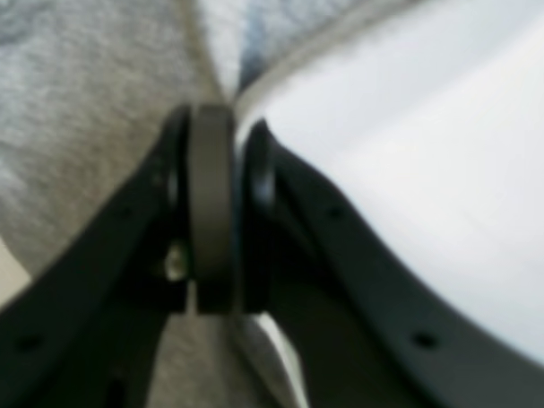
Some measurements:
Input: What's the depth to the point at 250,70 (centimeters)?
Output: 12.3 cm from the camera.
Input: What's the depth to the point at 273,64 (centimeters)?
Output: 12.3 cm from the camera.
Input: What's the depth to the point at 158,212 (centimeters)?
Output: 8.5 cm from the camera.
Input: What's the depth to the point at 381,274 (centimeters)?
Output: 7.2 cm from the camera.
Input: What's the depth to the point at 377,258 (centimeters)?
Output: 7.5 cm from the camera.
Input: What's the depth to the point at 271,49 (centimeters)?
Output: 12.2 cm from the camera.
